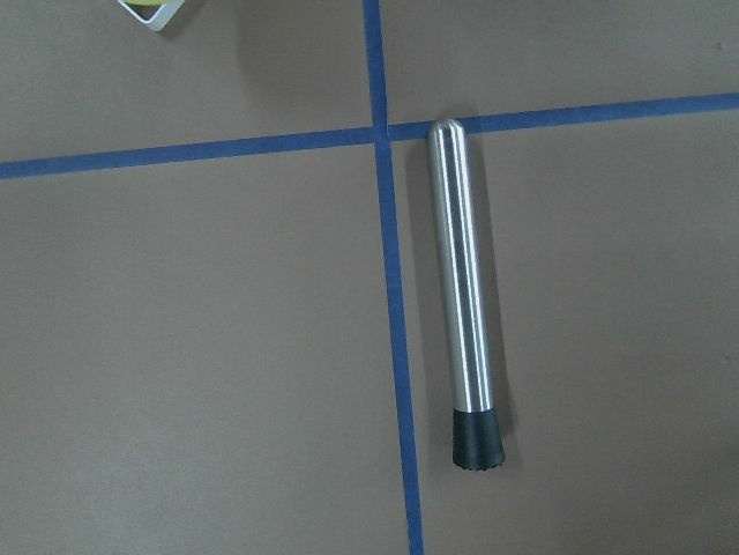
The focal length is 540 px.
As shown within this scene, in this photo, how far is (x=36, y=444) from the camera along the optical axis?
35.4 cm

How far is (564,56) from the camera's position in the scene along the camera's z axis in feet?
1.060

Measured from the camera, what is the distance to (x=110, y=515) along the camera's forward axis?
0.358 m

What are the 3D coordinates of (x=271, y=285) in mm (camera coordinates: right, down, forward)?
(-62, 3, 340)

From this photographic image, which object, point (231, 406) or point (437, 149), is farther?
point (231, 406)

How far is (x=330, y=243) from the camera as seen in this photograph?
0.337m

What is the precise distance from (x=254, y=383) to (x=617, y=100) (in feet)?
0.939

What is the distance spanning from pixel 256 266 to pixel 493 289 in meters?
0.150

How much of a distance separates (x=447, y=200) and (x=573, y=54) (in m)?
0.117

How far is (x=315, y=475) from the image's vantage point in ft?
1.161

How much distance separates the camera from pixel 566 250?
33.6 centimetres

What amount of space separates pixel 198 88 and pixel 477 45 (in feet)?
0.561

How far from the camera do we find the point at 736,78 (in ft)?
1.060

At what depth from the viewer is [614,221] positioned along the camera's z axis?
334 millimetres

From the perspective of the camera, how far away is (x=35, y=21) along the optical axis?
0.324m

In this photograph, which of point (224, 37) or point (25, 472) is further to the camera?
point (25, 472)

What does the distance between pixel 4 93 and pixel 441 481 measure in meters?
0.369

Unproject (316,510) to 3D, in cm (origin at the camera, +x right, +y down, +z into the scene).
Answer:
(-3.5, 15.2, 35.7)

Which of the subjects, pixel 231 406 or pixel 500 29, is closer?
pixel 500 29

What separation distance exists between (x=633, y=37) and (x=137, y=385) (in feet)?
1.235

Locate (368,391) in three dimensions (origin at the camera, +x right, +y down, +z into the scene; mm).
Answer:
(-1, 72, 347)
